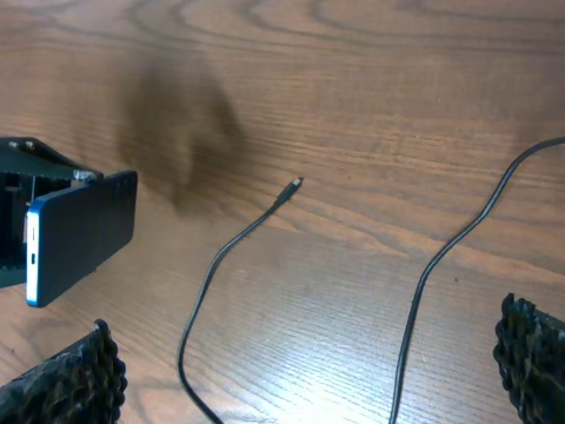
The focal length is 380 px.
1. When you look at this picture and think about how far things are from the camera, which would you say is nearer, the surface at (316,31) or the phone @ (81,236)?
The phone @ (81,236).
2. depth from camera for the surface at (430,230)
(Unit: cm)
About 32.6cm.
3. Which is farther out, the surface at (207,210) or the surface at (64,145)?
The surface at (64,145).
